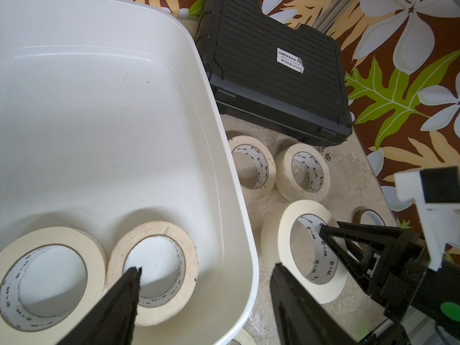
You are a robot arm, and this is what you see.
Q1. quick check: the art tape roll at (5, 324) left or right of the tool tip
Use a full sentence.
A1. Compared with the jaws, the art tape roll at (5, 324) is off to the left.

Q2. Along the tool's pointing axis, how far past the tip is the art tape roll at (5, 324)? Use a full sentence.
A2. The forward distance from the fingertips along the gripper's axis to the art tape roll at (5, 324) is 4.8 centimetres.

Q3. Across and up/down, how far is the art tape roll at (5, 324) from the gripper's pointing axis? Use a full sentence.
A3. The in-plane displacement from the gripper axis to the art tape roll at (5, 324) amounts to 20.6 centimetres to the left and 13.5 centimetres down.

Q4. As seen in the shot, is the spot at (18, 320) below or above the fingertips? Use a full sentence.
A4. In the shot, the spot at (18, 320) is below the fingertips.

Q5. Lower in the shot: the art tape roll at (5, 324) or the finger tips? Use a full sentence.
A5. In the shot, the art tape roll at (5, 324) appears lower than the finger tips.

